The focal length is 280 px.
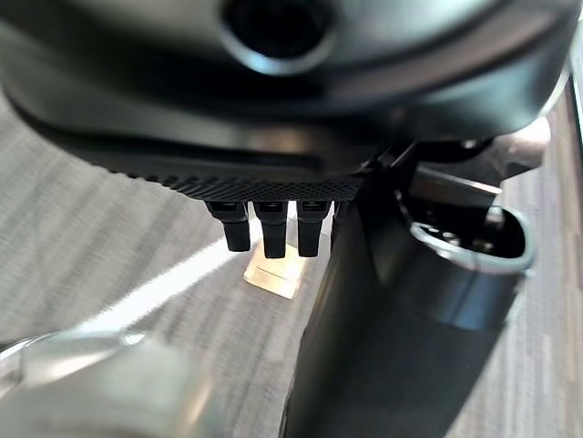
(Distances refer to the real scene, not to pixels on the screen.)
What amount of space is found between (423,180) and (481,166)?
0.53 inches

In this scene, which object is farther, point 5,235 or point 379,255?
point 5,235

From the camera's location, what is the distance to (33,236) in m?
0.502

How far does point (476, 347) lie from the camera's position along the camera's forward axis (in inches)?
2.49

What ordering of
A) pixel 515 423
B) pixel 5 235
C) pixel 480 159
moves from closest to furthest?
pixel 480 159, pixel 5 235, pixel 515 423

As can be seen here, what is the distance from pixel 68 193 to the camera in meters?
0.535

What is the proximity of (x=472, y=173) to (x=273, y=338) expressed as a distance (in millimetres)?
605

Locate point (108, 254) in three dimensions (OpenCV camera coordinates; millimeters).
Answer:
(-381, 47, 538)

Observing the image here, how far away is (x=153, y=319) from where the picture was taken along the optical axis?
536mm

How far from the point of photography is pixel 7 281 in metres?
0.473

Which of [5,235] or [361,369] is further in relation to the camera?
[5,235]

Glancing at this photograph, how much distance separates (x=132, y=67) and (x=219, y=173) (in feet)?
0.086

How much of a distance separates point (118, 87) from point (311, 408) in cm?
9.9

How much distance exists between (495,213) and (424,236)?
19mm

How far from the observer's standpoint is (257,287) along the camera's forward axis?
613 millimetres

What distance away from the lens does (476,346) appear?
63 millimetres

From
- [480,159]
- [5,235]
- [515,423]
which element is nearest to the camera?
[480,159]

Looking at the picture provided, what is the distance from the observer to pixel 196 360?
1.782ft

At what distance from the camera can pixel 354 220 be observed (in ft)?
0.241

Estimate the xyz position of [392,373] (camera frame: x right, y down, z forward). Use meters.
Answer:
(0.022, 0.036, 0.070)

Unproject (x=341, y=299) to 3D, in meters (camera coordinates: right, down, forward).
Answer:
(0.010, 0.019, 0.077)

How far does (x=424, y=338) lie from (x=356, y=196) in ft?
0.129

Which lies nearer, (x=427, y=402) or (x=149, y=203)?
(x=427, y=402)
